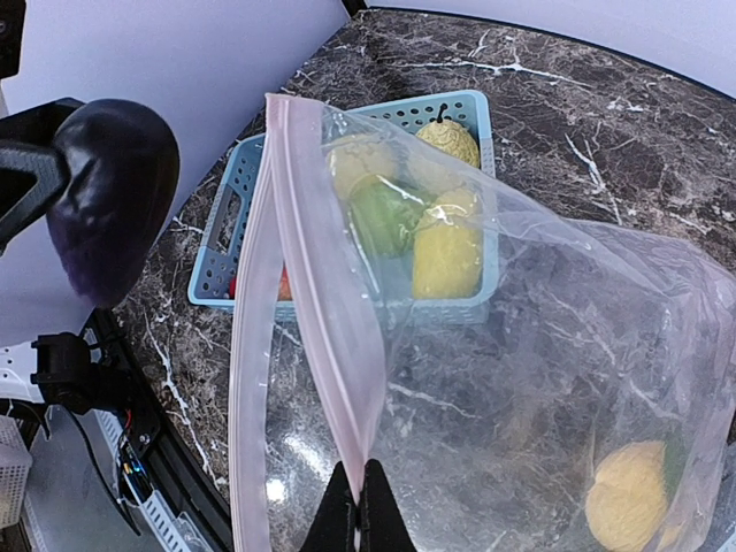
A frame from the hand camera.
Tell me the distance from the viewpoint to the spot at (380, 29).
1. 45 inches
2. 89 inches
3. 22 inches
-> 3. 22 inches
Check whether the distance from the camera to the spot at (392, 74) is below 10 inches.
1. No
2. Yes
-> 1. No
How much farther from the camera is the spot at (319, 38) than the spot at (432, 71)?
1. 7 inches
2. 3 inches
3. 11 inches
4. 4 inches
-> 1. 7 inches
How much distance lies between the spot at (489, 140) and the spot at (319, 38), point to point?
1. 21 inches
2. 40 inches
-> 1. 21 inches
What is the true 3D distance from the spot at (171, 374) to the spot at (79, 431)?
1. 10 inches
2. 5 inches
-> 1. 10 inches
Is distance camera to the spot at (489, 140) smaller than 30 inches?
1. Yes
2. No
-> 1. Yes
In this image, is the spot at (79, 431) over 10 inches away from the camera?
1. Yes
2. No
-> 1. Yes
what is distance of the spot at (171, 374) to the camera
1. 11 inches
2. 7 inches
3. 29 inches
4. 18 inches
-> 4. 18 inches
